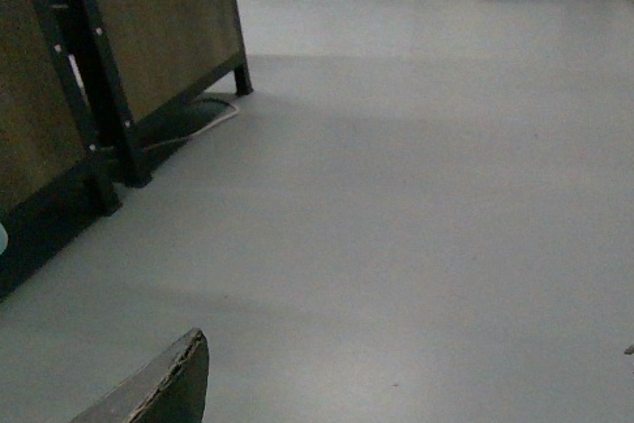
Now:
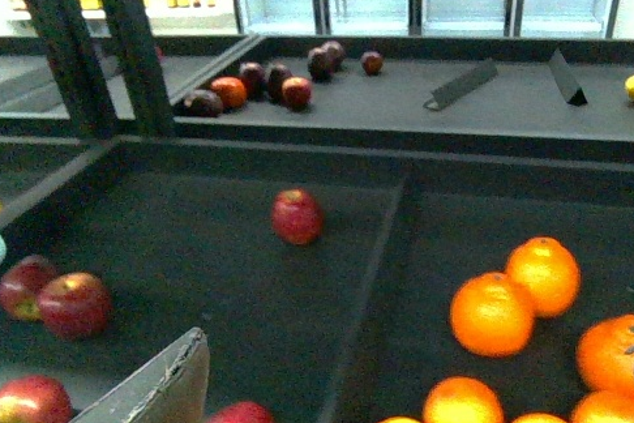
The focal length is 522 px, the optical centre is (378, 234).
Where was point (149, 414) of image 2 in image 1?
on the gripper
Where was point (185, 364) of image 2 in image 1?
on the gripper
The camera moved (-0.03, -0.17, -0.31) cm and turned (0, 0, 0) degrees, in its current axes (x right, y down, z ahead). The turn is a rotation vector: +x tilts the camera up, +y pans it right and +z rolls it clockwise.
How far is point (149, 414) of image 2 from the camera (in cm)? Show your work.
Match in image 1: it moves with the camera, so can't triangulate
Estimated depth ≈ 7.6 cm
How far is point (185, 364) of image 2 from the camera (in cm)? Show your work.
Match in image 1: it moves with the camera, so can't triangulate
Estimated depth ≈ 8.7 cm
